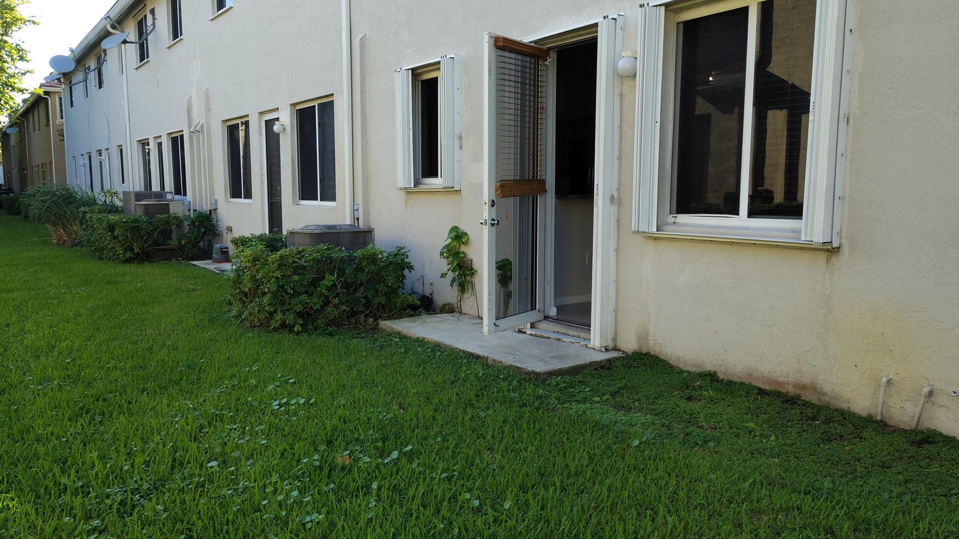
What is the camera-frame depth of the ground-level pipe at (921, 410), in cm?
399.3
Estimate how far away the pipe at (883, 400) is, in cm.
413.4
